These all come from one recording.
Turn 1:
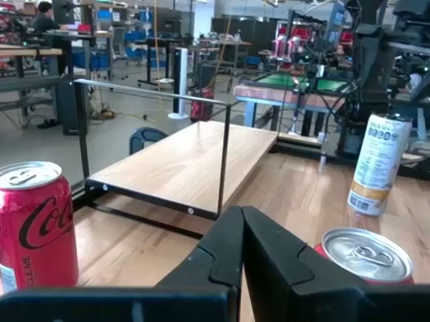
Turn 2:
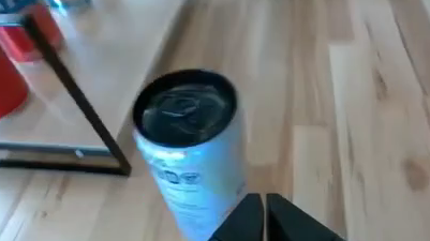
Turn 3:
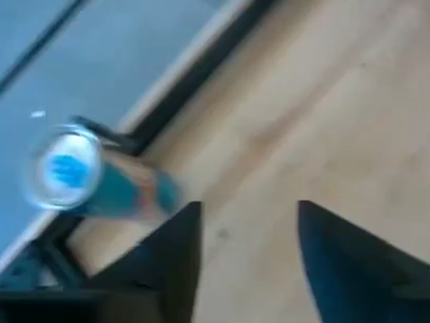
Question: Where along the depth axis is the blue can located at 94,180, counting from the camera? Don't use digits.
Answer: eight inches

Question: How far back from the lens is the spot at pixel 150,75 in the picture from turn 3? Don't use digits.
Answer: fifty-four inches

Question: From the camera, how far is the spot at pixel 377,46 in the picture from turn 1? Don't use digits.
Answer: twenty inches

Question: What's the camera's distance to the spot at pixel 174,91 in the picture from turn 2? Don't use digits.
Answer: seven inches

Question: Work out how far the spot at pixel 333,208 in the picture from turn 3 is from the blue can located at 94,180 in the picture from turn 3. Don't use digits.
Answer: seven inches

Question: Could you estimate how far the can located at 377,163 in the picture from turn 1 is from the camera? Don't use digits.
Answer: nineteen inches

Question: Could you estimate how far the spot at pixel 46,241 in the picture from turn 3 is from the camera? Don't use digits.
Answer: thirteen inches

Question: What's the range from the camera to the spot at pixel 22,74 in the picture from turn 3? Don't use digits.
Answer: sixty-three inches

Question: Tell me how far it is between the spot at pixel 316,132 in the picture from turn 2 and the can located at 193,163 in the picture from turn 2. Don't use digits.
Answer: nine inches

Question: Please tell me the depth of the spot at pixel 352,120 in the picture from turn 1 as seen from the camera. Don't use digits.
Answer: twenty-seven inches

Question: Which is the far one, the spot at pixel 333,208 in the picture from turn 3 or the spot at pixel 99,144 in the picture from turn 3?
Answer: the spot at pixel 333,208 in the picture from turn 3

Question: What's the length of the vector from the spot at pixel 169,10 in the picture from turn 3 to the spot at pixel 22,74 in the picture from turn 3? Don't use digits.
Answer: twenty-nine inches

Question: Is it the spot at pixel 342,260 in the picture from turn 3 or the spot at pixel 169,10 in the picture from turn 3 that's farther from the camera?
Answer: the spot at pixel 169,10 in the picture from turn 3

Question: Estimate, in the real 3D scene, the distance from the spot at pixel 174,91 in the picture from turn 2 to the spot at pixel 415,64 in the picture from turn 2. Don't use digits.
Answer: thirteen inches

